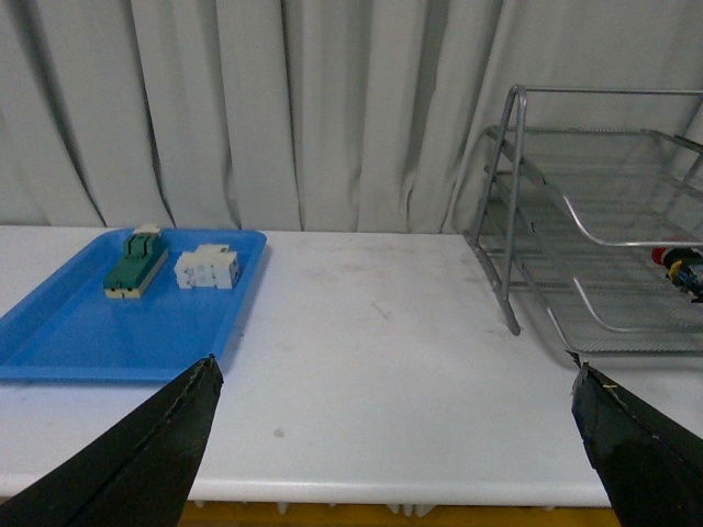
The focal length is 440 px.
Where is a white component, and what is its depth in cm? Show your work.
Position in the image: (211, 266)
Edges: (176, 266), (238, 266)
Span in pixels = 238 - 176 = 62 px
Real span ≈ 8.1 cm
Depth = focal length × real span / span in pixels = 440 × 8.1 / 62 = 57.5 cm
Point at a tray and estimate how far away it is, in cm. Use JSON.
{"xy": [67, 334], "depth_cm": 51.5}
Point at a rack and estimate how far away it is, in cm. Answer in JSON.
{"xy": [626, 194], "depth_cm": 69.3}
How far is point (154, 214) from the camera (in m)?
0.740
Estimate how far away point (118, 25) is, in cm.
57.1
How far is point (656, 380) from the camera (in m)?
0.467
